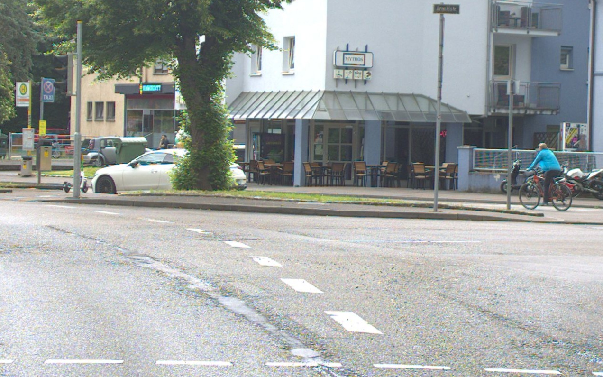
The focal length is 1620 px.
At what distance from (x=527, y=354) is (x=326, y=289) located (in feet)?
15.4

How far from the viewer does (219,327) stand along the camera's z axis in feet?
41.1

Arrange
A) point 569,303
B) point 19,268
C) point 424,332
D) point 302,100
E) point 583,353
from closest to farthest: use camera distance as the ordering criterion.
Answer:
point 583,353
point 424,332
point 569,303
point 19,268
point 302,100

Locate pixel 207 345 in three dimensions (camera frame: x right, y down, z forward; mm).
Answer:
(-668, 1104, 11540)

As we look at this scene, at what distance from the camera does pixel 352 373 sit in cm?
1035

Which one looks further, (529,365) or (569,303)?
(569,303)

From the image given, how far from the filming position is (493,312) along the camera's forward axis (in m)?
14.5

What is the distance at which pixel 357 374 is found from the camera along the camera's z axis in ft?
33.5

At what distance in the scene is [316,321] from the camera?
42.8 ft

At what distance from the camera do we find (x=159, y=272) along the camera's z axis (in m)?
17.4

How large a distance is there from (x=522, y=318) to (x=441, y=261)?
21.5 feet

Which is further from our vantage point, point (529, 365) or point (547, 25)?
point (547, 25)

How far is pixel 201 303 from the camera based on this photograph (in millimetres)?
14300

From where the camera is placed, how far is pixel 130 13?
1480 inches

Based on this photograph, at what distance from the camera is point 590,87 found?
61350 millimetres

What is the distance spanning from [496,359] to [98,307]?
3969 millimetres

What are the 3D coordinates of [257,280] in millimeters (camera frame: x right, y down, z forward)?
(-453, 939, 16635)

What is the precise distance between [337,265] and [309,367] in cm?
839

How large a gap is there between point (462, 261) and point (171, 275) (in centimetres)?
491

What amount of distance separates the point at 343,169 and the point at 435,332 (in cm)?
4890

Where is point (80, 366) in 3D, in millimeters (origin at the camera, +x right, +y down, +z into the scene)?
(-1396, 1120, 10311)

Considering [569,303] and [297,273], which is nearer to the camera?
[569,303]

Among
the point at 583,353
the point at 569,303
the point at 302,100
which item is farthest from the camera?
the point at 302,100
